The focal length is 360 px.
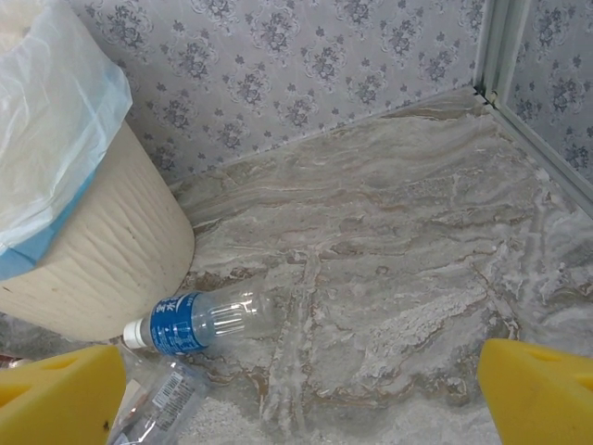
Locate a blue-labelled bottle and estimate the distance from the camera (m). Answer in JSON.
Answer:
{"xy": [199, 320], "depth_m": 0.361}

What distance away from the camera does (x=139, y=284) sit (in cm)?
39.9

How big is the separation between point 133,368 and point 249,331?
0.140m

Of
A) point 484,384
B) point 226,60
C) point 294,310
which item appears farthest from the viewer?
point 226,60

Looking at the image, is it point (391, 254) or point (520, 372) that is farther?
point (391, 254)

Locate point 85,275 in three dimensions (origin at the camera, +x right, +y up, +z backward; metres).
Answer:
(-0.200, -0.050, -0.338)

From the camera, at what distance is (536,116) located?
0.529 m

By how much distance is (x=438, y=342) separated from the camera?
0.349 meters

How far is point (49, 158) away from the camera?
261 mm

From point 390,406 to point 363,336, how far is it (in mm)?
70

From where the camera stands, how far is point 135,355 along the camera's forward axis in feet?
1.344

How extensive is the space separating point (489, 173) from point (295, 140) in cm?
30.2

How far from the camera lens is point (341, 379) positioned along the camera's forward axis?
0.351 m

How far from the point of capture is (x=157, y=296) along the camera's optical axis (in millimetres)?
431

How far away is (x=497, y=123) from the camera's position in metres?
0.507

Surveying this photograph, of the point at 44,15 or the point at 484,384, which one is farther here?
the point at 44,15

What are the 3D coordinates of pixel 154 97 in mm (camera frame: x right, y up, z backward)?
(-203, 177, -510)

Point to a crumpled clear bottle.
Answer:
(153, 400)

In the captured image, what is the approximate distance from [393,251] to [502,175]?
0.573 ft
